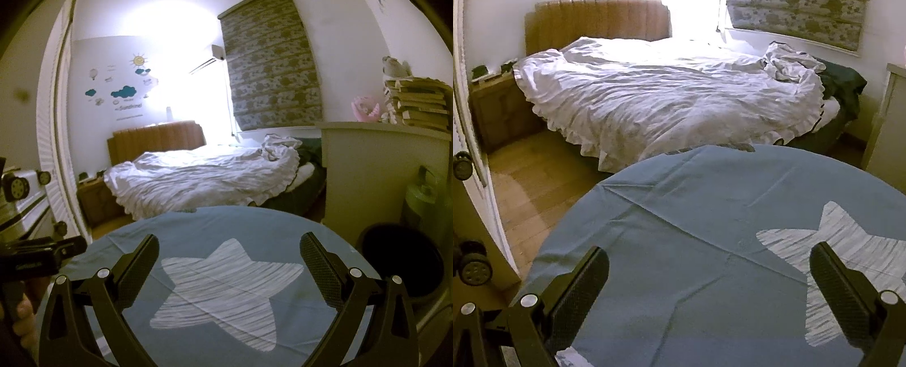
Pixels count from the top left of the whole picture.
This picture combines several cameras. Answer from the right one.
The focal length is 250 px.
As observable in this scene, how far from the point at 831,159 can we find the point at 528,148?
1746 mm

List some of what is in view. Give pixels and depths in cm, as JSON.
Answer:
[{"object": "star", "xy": [875, 257], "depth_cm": 21.9}, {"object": "unmade bed", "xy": [666, 101], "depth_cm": 79.2}]

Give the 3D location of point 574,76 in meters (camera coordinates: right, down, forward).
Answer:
(-0.626, -0.608, 1.274)

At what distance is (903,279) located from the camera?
0.611ft

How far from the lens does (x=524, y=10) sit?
1422mm

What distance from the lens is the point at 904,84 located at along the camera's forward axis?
446 millimetres

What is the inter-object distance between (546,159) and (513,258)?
72.9cm

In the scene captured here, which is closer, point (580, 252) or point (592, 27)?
point (580, 252)

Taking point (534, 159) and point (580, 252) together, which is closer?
point (580, 252)

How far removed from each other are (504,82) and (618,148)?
1284 millimetres

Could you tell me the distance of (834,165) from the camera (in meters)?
0.37

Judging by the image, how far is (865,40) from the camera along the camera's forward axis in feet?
3.86

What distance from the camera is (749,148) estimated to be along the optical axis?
0.40m

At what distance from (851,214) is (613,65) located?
1.61m

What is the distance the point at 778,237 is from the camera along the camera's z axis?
25.8 centimetres

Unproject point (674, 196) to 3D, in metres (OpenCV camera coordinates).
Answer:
(-0.007, 0.015, 0.308)

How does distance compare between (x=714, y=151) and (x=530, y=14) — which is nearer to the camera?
(x=714, y=151)

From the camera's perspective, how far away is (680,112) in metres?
0.69
